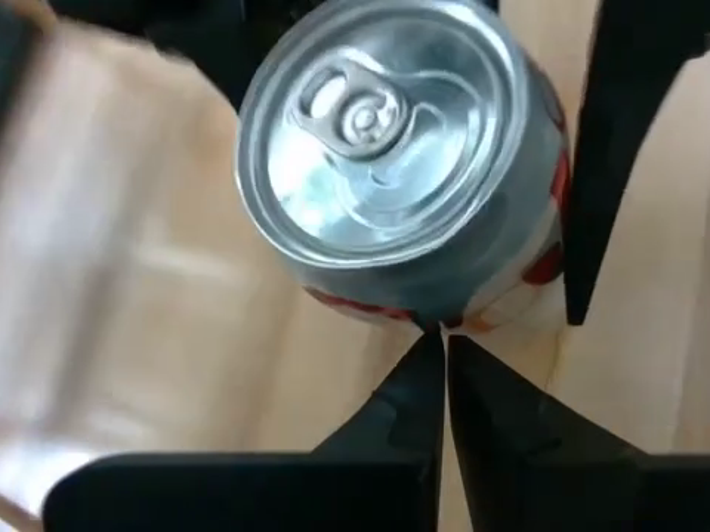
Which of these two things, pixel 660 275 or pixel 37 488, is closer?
pixel 660 275

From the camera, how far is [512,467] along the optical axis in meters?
0.06

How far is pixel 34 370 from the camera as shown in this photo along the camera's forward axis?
331 mm

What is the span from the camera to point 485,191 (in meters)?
0.08

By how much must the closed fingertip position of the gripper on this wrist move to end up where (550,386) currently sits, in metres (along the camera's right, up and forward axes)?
(0.058, -0.029, 0.078)

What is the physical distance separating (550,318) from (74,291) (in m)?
0.30

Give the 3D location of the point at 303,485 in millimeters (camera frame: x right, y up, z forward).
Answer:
(-4, -16, 35)

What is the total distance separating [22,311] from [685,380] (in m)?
0.40

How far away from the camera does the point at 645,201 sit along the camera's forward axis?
18.6 centimetres

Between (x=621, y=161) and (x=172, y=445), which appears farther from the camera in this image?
(x=172, y=445)

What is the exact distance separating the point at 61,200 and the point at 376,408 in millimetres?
374

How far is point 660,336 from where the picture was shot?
0.17m

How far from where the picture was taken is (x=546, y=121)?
0.09 meters

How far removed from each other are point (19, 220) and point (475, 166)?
0.41 metres

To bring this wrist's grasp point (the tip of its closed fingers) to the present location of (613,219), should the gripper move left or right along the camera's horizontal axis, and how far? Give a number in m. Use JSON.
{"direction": "right", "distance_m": 0.035}

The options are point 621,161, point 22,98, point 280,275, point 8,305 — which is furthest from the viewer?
point 22,98

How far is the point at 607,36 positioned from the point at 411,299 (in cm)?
6.0

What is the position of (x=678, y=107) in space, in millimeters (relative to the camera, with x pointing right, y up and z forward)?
(136, 67, 189)

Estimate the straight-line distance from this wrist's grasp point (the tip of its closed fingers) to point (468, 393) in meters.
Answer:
0.03

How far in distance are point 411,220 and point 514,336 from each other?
128mm

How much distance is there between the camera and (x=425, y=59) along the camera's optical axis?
9.5 cm

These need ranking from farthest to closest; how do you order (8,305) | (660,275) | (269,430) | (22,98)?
(22,98) > (8,305) > (269,430) > (660,275)

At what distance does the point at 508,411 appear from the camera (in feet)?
0.22

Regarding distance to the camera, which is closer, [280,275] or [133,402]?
[280,275]

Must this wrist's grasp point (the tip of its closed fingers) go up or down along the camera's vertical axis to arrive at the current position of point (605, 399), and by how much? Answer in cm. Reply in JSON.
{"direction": "down", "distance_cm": 3.2}

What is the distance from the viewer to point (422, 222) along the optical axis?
88mm

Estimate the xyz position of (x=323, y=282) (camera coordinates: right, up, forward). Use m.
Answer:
(-0.006, -0.003, 0.097)
